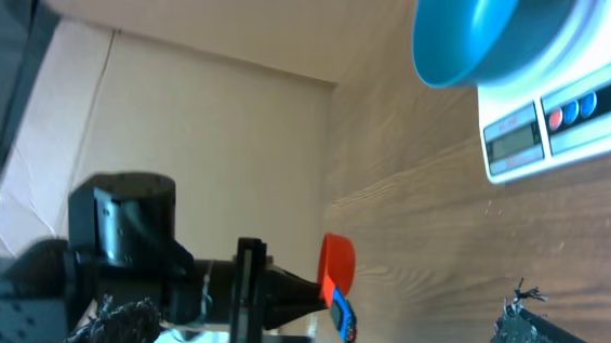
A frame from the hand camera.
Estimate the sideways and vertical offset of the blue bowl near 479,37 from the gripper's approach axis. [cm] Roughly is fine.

16 cm right / 7 cm up

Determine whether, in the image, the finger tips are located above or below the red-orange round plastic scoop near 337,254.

below

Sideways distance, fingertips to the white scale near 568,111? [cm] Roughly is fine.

19 cm right

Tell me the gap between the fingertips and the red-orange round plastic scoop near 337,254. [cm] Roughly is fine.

22 cm

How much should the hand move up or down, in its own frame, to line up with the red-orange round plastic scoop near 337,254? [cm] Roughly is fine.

11 cm down

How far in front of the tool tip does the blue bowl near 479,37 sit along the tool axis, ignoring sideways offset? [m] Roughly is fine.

0.33 m

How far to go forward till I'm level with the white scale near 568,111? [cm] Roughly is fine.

22 cm

